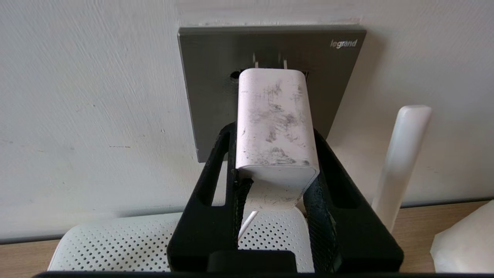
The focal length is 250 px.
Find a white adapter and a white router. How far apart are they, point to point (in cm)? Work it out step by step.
White adapter: at (274, 119), depth ~ 10.1 cm
White router: at (115, 247), depth ~ 20.3 cm
Gap across the image ~ 15.2 cm
Depth gap = 20.3 - 10.1 = 10.2 cm
Total distance = sqrt(gap across the image**2 + depth gap**2) = sqrt(15.2**2 + 10.2**2) = 18.3 cm
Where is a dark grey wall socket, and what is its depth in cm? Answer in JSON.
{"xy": [216, 77], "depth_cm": 12.8}
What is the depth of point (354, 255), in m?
0.07
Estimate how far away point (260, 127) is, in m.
0.10
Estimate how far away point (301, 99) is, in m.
0.11
